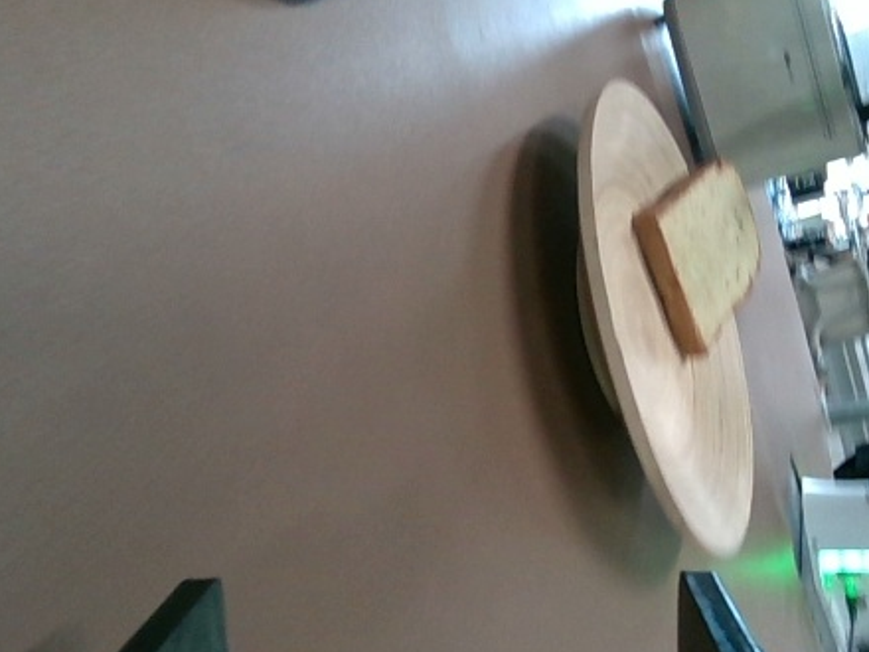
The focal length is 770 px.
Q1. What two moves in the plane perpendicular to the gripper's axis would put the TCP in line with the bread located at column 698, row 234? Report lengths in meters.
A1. right 0.150 m, up 0.076 m

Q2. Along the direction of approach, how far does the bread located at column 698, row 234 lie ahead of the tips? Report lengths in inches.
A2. about 15.6 in

